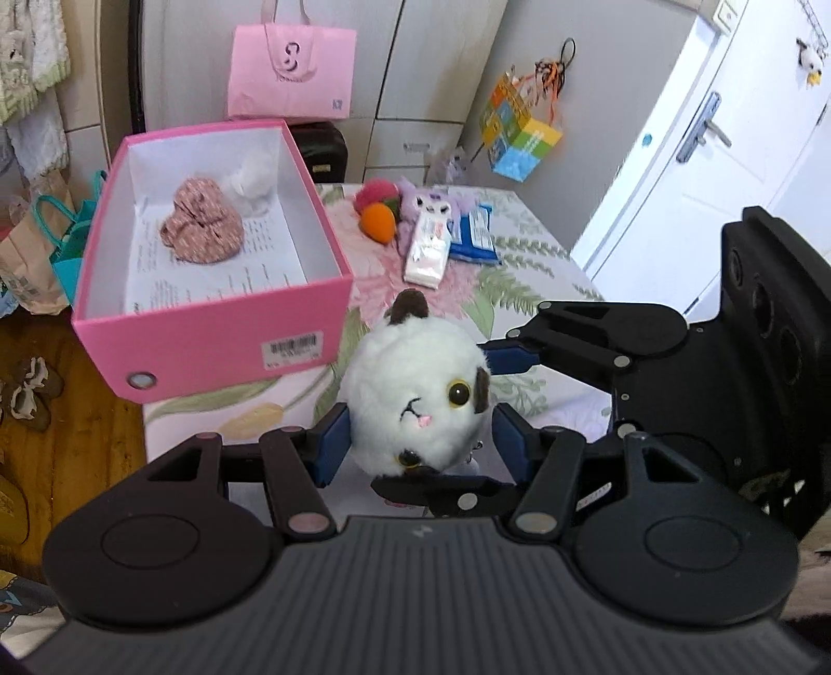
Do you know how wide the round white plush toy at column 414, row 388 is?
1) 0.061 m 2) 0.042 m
1) 0.061 m
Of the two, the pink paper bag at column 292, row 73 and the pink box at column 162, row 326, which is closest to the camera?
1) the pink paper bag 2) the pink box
2) the pink box
